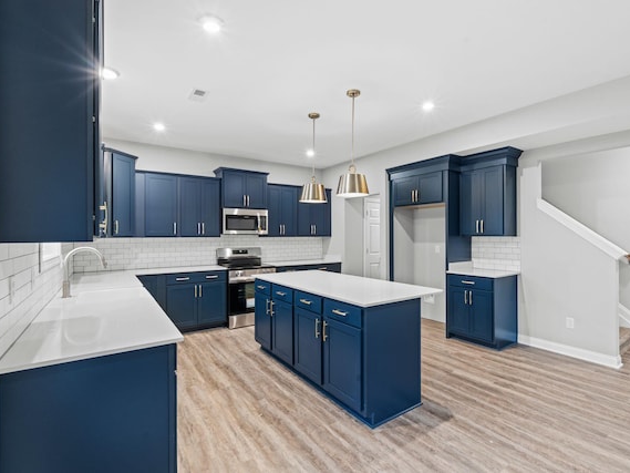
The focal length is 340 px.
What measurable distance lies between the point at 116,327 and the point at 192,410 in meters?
1.27

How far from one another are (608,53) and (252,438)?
3856 millimetres

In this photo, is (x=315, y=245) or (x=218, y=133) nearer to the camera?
(x=218, y=133)

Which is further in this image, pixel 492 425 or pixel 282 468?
pixel 492 425

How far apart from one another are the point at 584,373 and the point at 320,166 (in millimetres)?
5116

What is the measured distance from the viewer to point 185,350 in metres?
4.22

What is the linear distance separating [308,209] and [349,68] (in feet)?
12.4

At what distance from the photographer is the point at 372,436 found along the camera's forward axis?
2.38 meters

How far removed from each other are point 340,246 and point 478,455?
464cm

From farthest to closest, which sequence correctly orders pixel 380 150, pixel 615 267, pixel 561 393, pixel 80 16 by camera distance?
pixel 380 150
pixel 615 267
pixel 561 393
pixel 80 16

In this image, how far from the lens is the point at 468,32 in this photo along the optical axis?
2.35 m

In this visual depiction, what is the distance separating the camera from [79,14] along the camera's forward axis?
1458 millimetres

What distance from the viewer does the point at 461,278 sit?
172 inches

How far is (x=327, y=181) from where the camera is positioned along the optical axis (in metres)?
6.89

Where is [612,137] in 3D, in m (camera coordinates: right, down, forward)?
(3.12, -1.03, 3.51)

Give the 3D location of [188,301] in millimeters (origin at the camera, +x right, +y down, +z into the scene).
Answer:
(-1788, 926, 4958)

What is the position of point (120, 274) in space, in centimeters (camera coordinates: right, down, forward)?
(-255, 49, 460)

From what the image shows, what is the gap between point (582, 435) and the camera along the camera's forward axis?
7.64 feet

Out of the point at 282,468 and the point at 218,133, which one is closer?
the point at 282,468

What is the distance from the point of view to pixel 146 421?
165 cm

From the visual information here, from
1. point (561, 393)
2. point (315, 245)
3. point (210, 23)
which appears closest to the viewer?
point (210, 23)

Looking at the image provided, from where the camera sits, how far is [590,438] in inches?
90.7

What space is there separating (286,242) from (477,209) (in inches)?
136
